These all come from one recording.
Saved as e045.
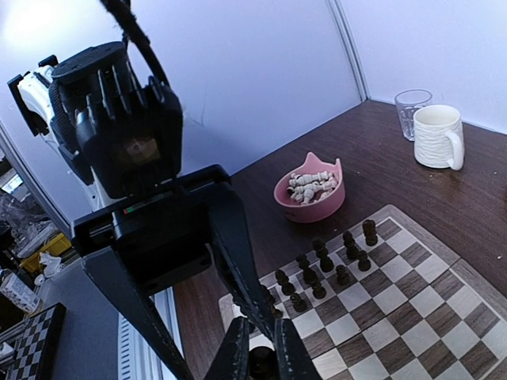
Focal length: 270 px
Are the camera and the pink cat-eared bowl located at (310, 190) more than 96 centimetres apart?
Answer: No
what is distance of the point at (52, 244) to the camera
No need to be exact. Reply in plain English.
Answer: Relative to the camera, the point at (52, 244) sits at a depth of 71 centimetres.
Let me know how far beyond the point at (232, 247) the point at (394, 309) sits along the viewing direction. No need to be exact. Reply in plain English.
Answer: Seen from the camera, the point at (394, 309) lies further off than the point at (232, 247) by about 11 centimetres.
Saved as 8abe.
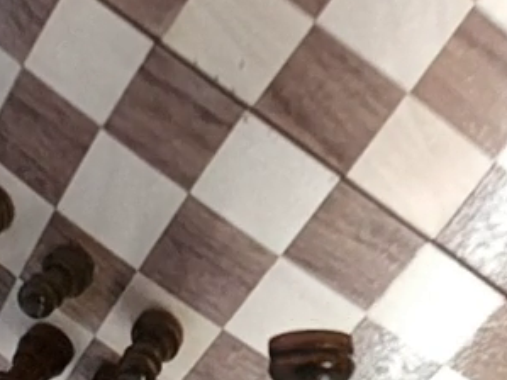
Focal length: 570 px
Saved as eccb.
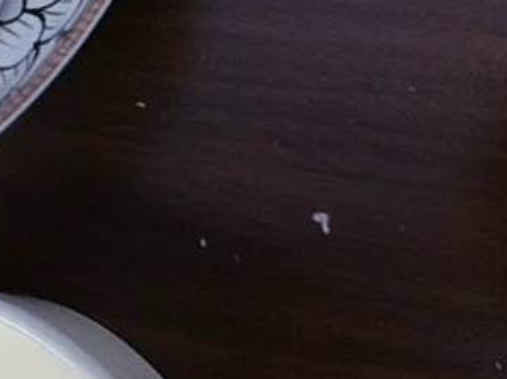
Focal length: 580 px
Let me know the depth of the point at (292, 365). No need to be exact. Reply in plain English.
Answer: Along the camera's viewing axis, the point at (292, 365) is 15 centimetres out.
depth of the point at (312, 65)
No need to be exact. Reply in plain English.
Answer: The point at (312, 65) lies at roughly 16 centimetres from the camera.
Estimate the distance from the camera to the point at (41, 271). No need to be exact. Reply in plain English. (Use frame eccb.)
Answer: The distance from the camera to the point at (41, 271) is 15 centimetres.
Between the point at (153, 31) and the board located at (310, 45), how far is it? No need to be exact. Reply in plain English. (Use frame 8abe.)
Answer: The actual distance between the board located at (310, 45) and the point at (153, 31) is close to 4 centimetres.
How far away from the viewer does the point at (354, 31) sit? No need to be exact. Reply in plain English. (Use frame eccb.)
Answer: Along the camera's viewing axis, the point at (354, 31) is 17 centimetres out.
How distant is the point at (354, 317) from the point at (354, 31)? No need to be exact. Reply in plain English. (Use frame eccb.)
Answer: The direct distance between the point at (354, 31) and the point at (354, 317) works out to 8 centimetres.
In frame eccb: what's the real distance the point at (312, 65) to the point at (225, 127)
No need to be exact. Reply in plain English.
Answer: The direct distance between the point at (312, 65) and the point at (225, 127) works out to 3 centimetres.
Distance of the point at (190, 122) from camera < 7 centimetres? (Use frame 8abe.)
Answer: No
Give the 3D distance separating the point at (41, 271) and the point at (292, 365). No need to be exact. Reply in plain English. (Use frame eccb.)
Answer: The vector from the point at (41, 271) to the point at (292, 365) has a length of 7 centimetres.
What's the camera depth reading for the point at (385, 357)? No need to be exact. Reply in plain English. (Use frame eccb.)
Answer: From where the picture was taken, the point at (385, 357) is about 15 centimetres away.
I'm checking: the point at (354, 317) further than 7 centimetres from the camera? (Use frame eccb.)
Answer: Yes
